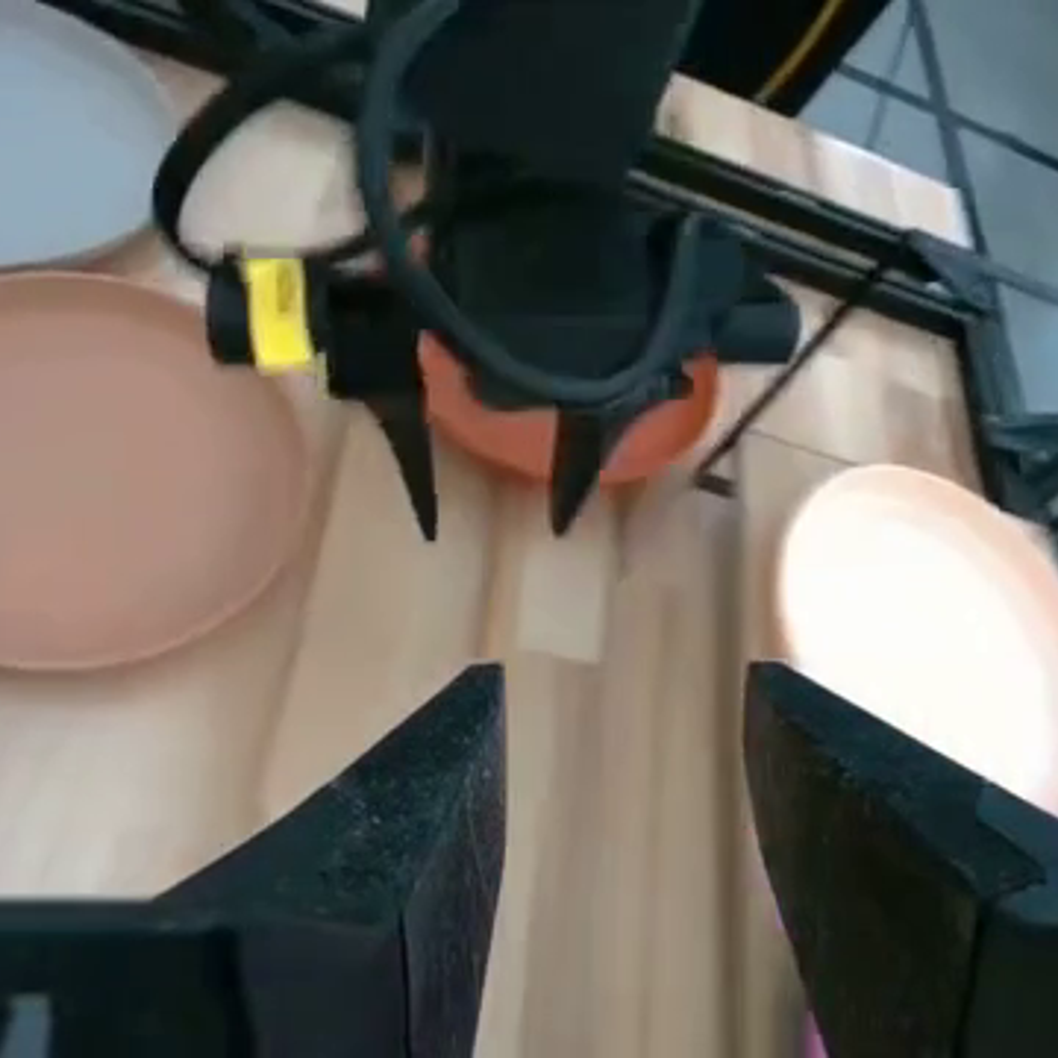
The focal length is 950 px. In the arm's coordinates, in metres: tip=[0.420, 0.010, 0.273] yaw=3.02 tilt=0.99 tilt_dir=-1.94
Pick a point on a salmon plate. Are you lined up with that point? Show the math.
Salmon plate: pixel (54, 468)
Going straight down, the gripper lands at: (299, 1004)
Gap right in the image ≈ -0.130 m
Gap up in the image ≈ 0.193 m
Image right, in the arm's axes = (cos(yaw), sin(yaw)) = (cos(3.02), sin(3.02)) = (-0.993, 0.121)
Image up, in the arm's axes = (-sin(yaw), cos(yaw)) = (-0.121, -0.993)
Move = gap right · image right + gap up · image up = -0.130 · (-0.993, 0.121) + 0.193 · (-0.121, -0.993) = (0.106, -0.207) m
New position = tip + move = (0.420, 0.010) + (0.106, -0.207) = (0.526, -0.197) m
Length of the move = √(0.106² + (-0.207)²) = 0.233 m
Lined up (within 0.02 m)? 0.233 ≥ 0.02, so no
